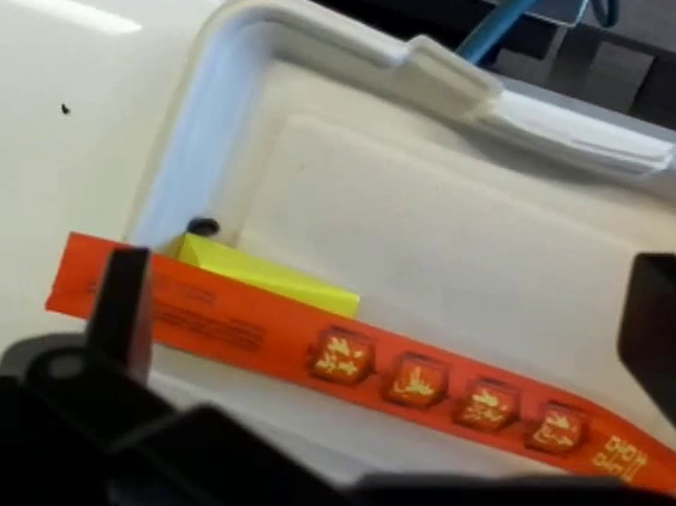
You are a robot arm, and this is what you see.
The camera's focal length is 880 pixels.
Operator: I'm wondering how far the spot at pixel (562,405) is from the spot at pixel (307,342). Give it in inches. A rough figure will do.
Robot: Approximately 4 in
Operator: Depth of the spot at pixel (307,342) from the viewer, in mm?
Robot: Approximately 292 mm
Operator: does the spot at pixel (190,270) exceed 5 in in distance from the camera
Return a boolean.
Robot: True
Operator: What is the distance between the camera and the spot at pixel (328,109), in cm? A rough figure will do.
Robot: Approximately 29 cm
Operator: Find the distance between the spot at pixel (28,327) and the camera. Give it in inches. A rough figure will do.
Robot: Approximately 13 in
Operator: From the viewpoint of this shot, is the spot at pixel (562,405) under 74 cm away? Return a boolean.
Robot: True
